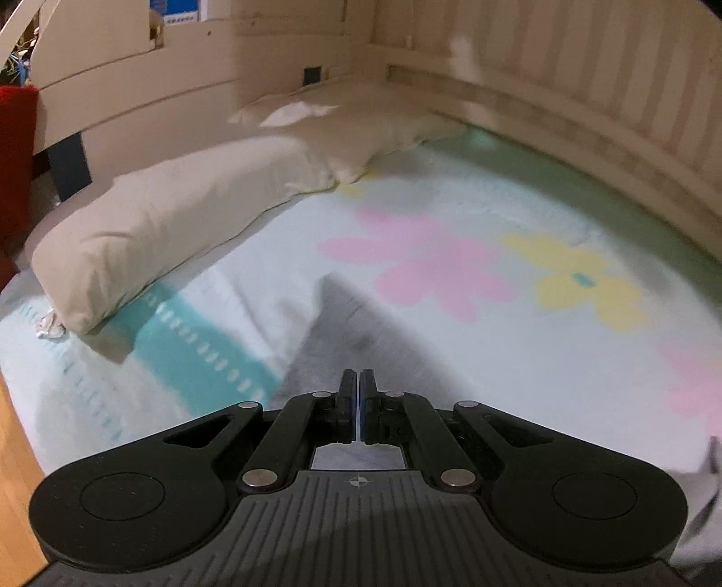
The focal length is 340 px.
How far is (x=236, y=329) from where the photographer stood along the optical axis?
0.370 meters

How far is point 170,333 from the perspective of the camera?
35.0 centimetres

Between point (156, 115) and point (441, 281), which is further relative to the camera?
point (156, 115)

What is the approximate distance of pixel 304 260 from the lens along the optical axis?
18.56 inches

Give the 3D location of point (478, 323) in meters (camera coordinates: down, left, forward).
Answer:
(0.033, -0.157, 0.420)

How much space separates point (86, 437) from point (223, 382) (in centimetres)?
17.5

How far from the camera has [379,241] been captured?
1.703ft

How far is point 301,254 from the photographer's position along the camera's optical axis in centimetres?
47.9

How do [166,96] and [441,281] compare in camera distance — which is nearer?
[441,281]

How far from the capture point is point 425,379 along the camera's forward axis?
1.156 ft

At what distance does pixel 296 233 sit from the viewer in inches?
20.19

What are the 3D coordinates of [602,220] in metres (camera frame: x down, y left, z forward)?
(-0.207, -0.656, 0.707)

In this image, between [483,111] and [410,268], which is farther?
[483,111]

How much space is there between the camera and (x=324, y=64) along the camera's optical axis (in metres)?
0.904

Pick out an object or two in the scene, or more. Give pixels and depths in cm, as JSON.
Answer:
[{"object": "grey pants", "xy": [357, 339], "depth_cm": 38.0}, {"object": "slatted wooden bed rail", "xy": [587, 90], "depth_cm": 72.1}, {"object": "long beige pillow", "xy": [172, 226], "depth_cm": 42.6}]

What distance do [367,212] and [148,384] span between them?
44.2 cm

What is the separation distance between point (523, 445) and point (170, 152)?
828mm

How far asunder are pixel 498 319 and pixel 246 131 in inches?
23.44
